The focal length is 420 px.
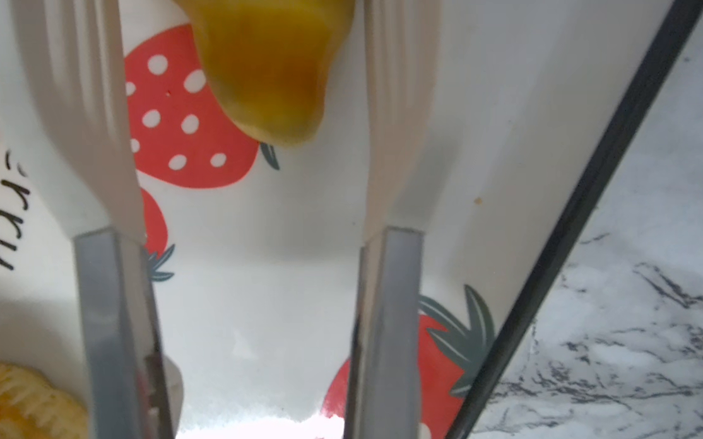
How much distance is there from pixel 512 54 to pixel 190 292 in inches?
4.62

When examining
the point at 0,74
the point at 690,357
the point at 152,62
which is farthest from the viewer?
the point at 690,357

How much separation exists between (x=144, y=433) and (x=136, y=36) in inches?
4.30

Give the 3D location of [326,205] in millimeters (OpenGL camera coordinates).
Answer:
(-9, 4, -134)

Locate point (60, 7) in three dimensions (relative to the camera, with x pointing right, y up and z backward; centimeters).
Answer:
(-4.8, 3.3, -6.3)

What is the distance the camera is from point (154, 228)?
0.425 feet

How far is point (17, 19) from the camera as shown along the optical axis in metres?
0.055

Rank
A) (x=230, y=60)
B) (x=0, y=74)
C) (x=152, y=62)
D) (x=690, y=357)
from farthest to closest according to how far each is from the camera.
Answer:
(x=690, y=357)
(x=152, y=62)
(x=230, y=60)
(x=0, y=74)

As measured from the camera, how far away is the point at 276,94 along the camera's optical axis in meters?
0.106

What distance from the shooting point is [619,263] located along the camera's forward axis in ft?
0.490

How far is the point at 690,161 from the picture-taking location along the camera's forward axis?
0.147 m

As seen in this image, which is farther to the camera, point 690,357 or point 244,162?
point 690,357

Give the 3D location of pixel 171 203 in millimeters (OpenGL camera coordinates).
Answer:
(-59, 5, -129)

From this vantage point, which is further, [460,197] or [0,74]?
[460,197]

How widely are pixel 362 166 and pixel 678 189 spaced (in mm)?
93

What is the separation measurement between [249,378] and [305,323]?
27 mm

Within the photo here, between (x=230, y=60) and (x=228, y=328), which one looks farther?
(x=228, y=328)

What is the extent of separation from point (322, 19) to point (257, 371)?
10.3cm

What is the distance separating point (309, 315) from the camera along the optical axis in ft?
0.455

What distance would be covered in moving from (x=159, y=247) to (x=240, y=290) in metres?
0.030

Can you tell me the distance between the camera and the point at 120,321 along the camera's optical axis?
0.057 meters

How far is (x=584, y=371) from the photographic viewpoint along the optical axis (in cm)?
15.4

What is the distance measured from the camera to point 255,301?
0.447 ft
